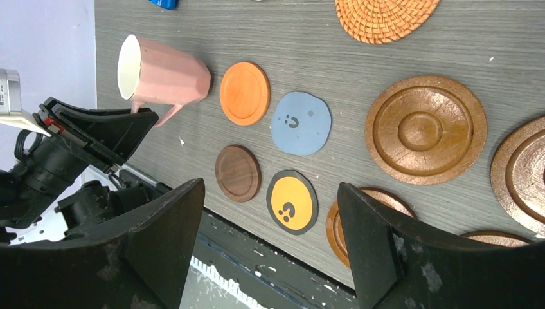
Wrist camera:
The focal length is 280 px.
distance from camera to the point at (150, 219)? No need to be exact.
4 inches
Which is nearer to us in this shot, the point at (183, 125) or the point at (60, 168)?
the point at (60, 168)
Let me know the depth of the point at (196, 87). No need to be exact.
16 inches
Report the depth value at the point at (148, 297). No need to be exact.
3 inches
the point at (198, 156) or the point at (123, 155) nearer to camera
the point at (123, 155)
